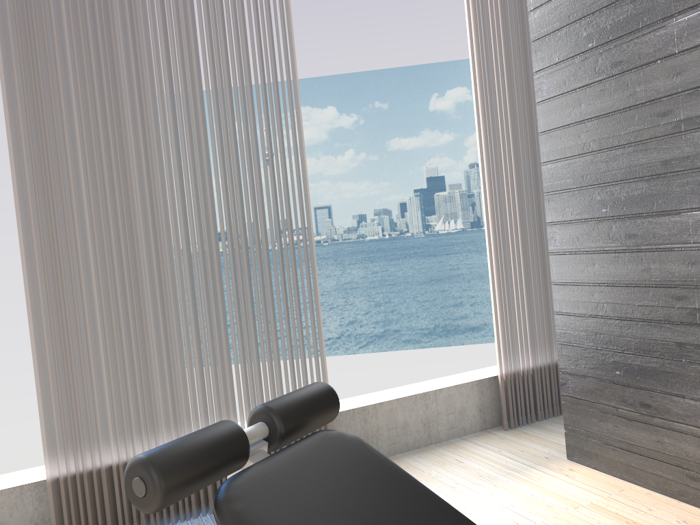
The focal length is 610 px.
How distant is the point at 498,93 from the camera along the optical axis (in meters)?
3.05

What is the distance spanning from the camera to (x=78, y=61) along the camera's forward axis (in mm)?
2214

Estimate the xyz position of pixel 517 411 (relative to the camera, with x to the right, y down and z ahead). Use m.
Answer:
(0.85, 0.76, 3.09)

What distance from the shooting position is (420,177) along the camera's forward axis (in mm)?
31480

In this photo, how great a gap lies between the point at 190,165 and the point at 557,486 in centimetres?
189

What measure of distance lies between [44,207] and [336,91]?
3073 cm

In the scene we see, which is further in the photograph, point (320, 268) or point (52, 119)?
point (320, 268)

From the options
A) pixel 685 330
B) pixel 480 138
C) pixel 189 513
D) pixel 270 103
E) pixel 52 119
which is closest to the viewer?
pixel 685 330

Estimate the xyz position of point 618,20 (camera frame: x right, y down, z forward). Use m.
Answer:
(0.95, -0.86, 2.14)

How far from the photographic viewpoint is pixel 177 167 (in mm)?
2350

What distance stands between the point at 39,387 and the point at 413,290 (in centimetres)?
2996

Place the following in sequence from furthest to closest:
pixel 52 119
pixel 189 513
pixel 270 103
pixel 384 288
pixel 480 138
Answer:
pixel 384 288 > pixel 480 138 > pixel 270 103 > pixel 189 513 > pixel 52 119

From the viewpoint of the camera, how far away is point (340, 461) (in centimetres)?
100

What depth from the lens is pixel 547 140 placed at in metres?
2.50

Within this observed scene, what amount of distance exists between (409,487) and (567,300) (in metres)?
1.71

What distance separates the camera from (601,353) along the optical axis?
2.36 m

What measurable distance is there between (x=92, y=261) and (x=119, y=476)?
31.8 inches

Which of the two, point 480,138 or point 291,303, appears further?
point 480,138

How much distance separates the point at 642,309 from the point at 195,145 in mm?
1783

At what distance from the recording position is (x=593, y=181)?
2.32 meters

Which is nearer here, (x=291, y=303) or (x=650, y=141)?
(x=650, y=141)

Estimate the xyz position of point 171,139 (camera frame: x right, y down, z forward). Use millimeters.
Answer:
(-691, -477, 2344)

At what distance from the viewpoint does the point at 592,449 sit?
2.46 meters
